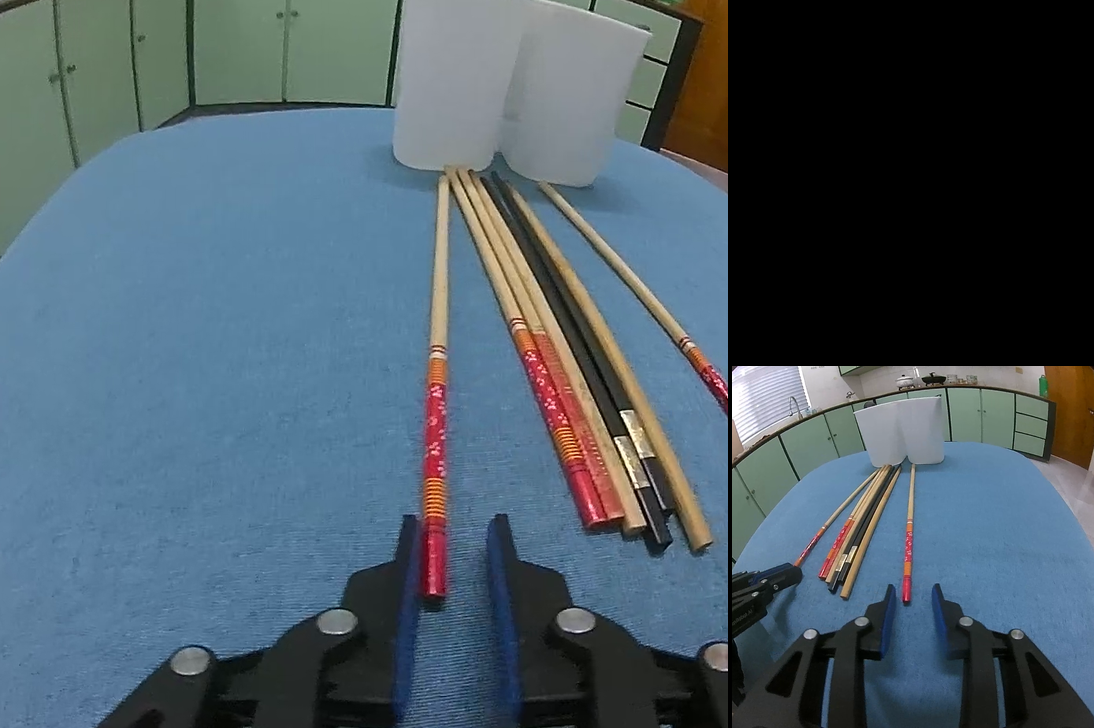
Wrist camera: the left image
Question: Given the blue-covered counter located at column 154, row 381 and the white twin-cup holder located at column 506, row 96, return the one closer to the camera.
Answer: The blue-covered counter.

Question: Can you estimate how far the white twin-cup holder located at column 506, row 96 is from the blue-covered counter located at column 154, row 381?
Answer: About 24.6 cm.

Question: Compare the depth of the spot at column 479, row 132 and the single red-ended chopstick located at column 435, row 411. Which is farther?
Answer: The spot at column 479, row 132.

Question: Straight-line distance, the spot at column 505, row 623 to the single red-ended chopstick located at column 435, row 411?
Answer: About 7.8 cm.

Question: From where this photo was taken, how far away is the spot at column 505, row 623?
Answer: About 7.8 cm.

